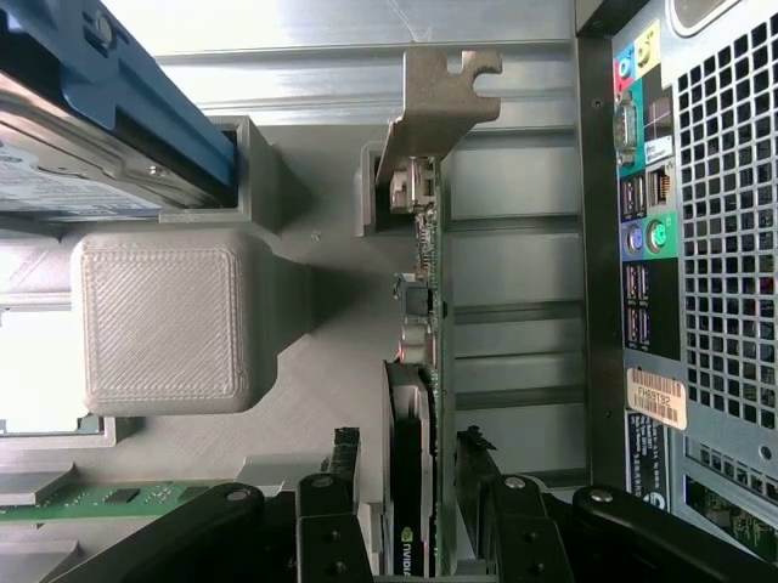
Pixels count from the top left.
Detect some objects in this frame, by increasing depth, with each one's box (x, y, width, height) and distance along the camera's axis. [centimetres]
1. hard drive: [0, 0, 238, 221]; 9.1 cm
2. green circuit board: [0, 481, 225, 44]; 19.5 cm

